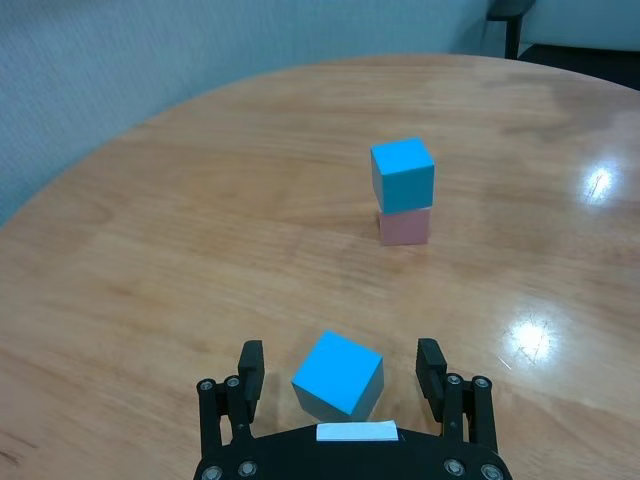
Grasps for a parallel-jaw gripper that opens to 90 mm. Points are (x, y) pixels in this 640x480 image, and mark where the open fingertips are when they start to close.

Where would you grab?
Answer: [[359, 203], [442, 188]]

